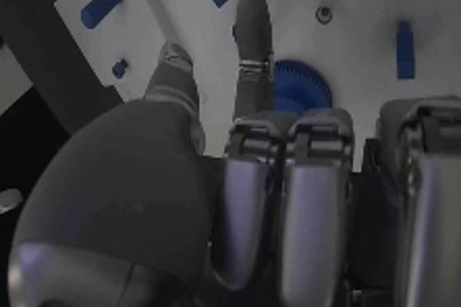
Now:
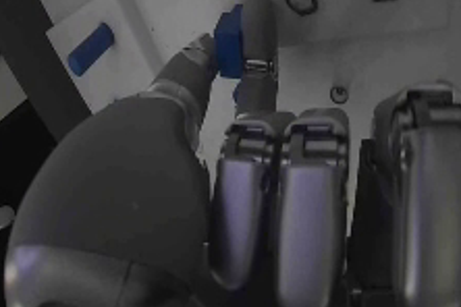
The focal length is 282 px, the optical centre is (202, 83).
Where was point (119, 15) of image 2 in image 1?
out of view
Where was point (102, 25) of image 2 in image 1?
out of view
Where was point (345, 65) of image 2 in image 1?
out of view
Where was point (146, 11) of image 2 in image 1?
out of view
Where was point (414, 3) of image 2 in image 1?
out of view
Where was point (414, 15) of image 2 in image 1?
out of view
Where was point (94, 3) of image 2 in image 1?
out of view
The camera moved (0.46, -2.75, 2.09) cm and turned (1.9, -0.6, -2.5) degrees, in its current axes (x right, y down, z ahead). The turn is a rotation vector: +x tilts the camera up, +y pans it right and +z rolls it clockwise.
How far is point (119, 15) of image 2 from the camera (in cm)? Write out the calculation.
Same point in image 1: out of view, so can't triangulate
Depth by eye ≈ 19.5 cm
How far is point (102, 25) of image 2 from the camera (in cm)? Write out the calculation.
Same point in image 1: out of view, so can't triangulate
Depth by eye ≈ 20.7 cm
